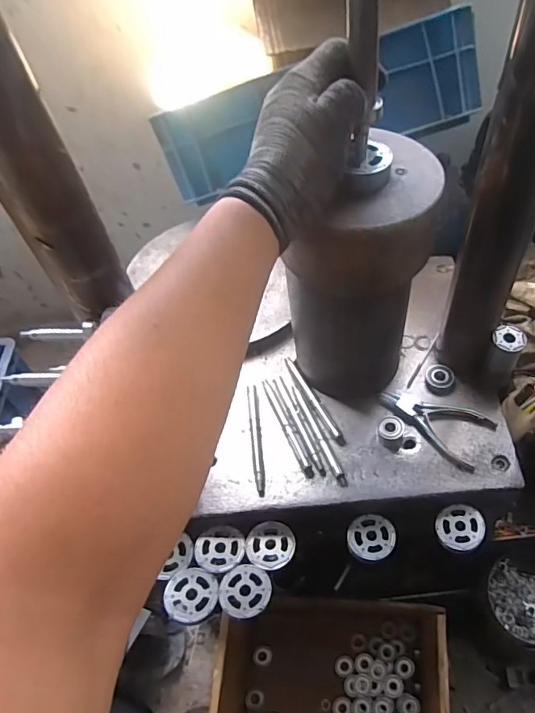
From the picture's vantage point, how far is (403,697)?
0.680 m

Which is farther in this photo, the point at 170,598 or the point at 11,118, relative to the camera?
the point at 170,598

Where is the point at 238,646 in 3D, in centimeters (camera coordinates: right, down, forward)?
(-3.6, 41.5, 65.9)

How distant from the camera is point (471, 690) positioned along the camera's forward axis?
0.705 meters

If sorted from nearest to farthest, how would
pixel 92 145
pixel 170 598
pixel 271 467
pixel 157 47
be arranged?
pixel 170 598
pixel 271 467
pixel 157 47
pixel 92 145

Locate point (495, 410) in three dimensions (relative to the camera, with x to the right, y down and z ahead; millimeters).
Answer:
(277, 68, 543)

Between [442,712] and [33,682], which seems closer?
[33,682]

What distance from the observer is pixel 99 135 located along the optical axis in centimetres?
102.1

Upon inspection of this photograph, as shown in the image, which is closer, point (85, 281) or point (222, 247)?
point (222, 247)

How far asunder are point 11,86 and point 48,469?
288mm

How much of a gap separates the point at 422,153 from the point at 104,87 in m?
0.716

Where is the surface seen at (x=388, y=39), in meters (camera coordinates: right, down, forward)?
(0.157, -0.378, 0.627)

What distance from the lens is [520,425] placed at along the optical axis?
583 mm

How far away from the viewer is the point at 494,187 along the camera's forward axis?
413 mm

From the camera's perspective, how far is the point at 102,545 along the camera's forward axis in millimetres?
210

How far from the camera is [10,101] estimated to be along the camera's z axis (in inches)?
15.12

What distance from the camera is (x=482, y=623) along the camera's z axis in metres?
0.727

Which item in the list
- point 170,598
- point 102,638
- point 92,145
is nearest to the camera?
point 102,638

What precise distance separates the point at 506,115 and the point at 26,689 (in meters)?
0.451

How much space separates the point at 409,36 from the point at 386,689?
91.8cm

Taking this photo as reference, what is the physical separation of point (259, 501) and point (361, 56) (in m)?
0.402

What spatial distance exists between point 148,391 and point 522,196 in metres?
0.354

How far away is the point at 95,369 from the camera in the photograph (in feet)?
0.825
